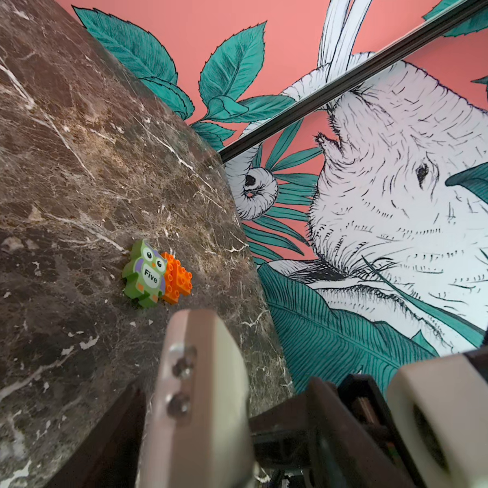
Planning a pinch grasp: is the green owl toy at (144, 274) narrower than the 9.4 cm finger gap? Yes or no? Yes.
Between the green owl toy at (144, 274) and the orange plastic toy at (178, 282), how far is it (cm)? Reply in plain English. It comes to 6.5 cm.
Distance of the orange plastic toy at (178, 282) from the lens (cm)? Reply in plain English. 37.7 cm, roughly.
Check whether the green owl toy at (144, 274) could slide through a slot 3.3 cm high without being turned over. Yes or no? Yes.
